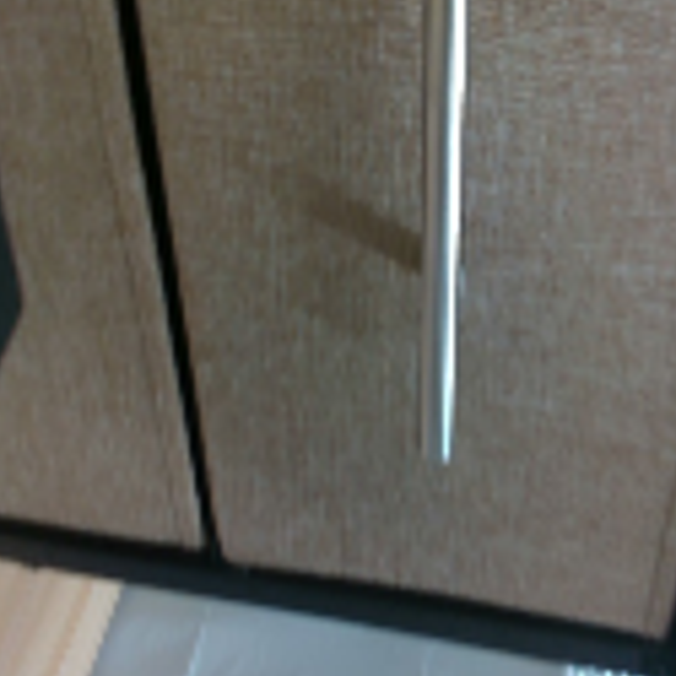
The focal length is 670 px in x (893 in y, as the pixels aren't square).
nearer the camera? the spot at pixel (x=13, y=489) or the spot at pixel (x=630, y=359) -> The spot at pixel (x=630, y=359)
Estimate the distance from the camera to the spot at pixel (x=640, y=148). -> Approximately 19.3 centimetres
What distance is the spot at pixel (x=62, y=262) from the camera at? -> Approximately 25.6 centimetres
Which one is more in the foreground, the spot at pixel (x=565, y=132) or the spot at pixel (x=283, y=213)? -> The spot at pixel (x=565, y=132)
